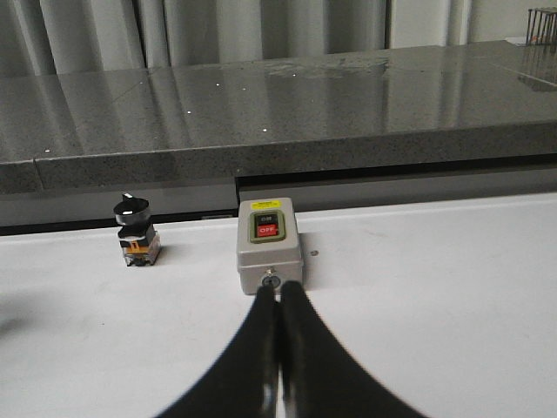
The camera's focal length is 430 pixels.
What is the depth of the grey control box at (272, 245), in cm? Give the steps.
Physical size ≈ 5.6 cm
Opposite edges: (237, 248), (299, 243)
Size in the image = √((299 - 237)² + (248 - 243)²) = 62 px
Depth = focal length · physical size / size in the image = 430 · 5.6 / 62 = 38.8 cm
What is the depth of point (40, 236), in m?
0.525
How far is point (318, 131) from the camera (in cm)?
51.3
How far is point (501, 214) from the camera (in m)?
0.495
